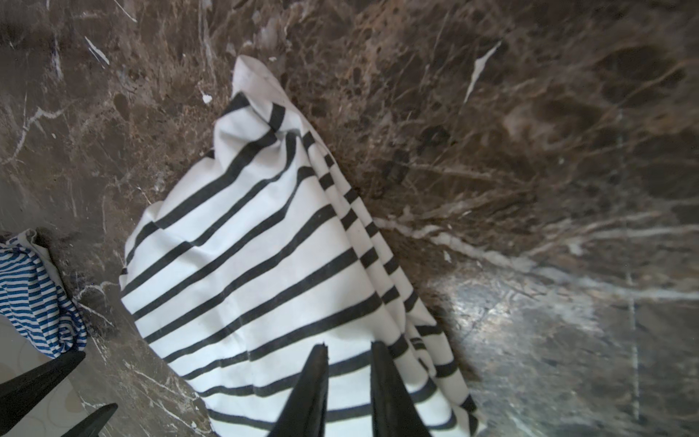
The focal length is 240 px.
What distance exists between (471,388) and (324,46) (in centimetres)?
16.2

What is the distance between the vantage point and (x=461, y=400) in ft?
0.37

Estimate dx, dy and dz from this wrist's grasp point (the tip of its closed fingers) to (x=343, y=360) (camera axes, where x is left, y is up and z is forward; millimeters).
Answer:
(3, -13, 21)

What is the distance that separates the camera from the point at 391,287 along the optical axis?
114 millimetres

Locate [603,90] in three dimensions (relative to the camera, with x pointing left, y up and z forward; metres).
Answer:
(-0.077, 0.036, 0.074)

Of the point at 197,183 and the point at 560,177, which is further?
the point at 197,183

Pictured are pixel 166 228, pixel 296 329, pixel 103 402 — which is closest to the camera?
pixel 296 329

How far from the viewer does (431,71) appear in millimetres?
91

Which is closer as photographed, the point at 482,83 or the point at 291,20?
the point at 482,83

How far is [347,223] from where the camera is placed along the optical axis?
11.6cm

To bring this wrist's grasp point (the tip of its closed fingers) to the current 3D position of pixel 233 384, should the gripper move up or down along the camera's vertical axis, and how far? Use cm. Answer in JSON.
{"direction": "down", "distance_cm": 5.4}

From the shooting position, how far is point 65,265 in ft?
0.98

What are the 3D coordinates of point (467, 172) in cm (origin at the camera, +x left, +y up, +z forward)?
(-4.6, 1.6, 9.5)

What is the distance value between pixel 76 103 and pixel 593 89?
31.7 centimetres

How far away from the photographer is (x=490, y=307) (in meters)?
0.10

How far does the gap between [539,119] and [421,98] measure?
0.131 ft

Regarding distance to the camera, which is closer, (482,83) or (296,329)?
(482,83)

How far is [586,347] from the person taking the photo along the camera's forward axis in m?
0.10

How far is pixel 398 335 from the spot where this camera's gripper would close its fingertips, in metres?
0.03

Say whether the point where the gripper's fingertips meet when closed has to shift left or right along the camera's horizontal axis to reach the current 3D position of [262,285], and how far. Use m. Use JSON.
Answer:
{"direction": "left", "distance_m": 0.048}

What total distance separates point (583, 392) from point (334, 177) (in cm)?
13.3

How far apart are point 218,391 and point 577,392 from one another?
208mm

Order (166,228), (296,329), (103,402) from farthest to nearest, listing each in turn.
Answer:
(103,402) → (166,228) → (296,329)

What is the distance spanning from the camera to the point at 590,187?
0.08m

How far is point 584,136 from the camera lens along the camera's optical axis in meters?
0.08

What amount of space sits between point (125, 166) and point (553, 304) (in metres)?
0.28

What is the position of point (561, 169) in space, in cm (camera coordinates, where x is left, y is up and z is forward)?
(-7.2, 1.5, 8.3)
